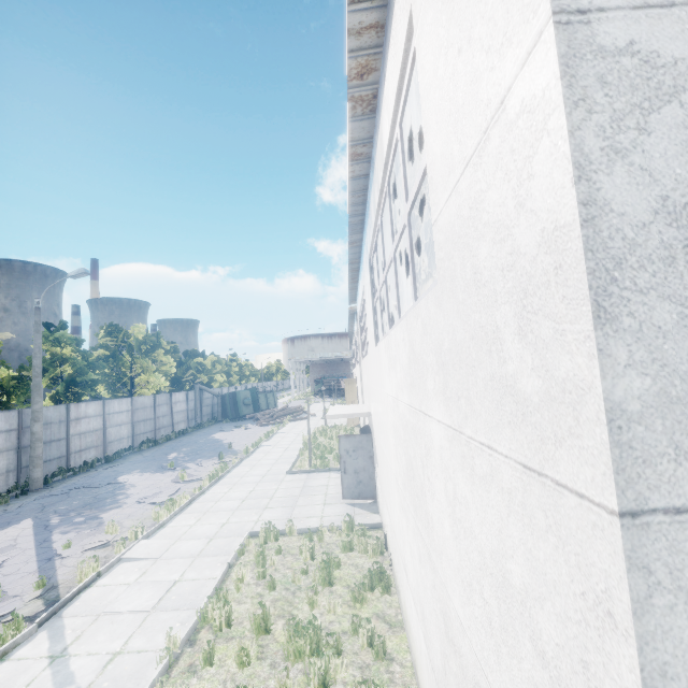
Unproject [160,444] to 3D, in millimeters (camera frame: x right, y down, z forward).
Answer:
(-13936, 7643, 26156)

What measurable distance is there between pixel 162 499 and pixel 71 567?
4537mm

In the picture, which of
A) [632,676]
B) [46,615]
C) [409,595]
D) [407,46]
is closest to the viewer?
[632,676]

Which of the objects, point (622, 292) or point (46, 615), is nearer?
point (622, 292)

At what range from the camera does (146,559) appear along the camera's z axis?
28.8ft

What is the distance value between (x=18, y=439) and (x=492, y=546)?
22247 millimetres

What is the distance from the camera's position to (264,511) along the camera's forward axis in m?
11.4

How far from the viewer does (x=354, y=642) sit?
5598 millimetres

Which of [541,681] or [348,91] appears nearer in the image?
[541,681]

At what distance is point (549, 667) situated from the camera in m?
1.23

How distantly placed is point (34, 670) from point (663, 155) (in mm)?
9311

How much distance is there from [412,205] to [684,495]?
299cm

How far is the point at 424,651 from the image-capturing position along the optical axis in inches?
157

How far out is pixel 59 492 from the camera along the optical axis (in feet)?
49.5

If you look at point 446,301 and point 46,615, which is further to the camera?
point 46,615

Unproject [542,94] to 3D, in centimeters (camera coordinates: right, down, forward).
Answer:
(60, -76, 104)

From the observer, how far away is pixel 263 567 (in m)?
7.56

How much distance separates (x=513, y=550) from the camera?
4.79ft

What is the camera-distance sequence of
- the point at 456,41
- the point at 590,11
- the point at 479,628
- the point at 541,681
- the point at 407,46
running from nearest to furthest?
1. the point at 590,11
2. the point at 541,681
3. the point at 456,41
4. the point at 479,628
5. the point at 407,46

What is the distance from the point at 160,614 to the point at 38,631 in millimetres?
2158

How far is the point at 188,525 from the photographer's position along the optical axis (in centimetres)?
1073

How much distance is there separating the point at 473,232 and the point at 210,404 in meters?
41.1

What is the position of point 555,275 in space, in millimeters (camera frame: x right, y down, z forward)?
(639, -207, 1041)
